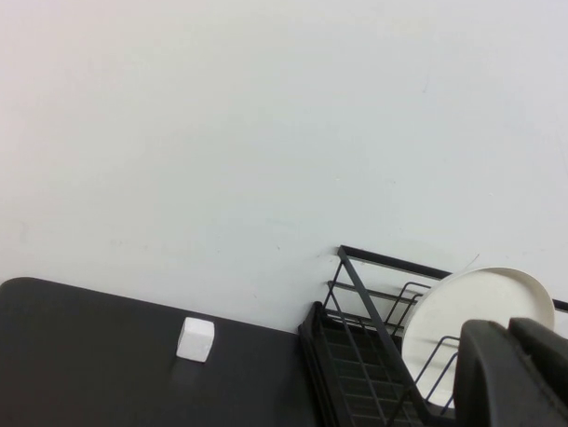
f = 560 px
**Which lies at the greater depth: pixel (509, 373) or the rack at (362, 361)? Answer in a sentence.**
Comparing the rack at (362, 361) and pixel (509, 373), the more distant object is the rack at (362, 361).

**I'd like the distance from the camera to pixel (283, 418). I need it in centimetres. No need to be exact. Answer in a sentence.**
Pixel (283, 418) appears at a camera distance of 62 cm.

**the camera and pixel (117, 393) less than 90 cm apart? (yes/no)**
yes

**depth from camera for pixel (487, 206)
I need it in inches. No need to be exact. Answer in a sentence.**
Measured from the camera, pixel (487, 206) is 31 in away.

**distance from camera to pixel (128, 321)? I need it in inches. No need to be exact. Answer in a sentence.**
The camera is separated from pixel (128, 321) by 27 in.

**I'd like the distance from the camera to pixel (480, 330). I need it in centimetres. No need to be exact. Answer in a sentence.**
Looking through the camera, pixel (480, 330) is about 10 cm away.

